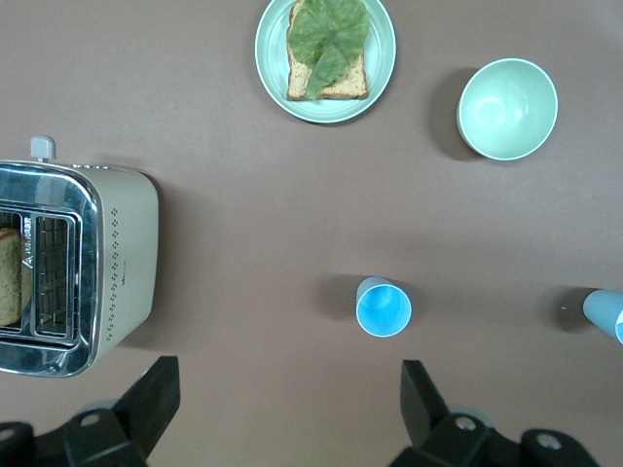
Is a leftward sweep from the image centre the one that risks meeting the toaster?
Yes
Which side of the cup is the midpoint between the cup and the toaster, left or right?
Left
Suppose the image is mirrored top-to-bottom; is the toaster then positioned higher in it than the cup?
No
Would a rule saying the gripper must be to the left of the cup, in the camera's view, be satisfied?
Yes
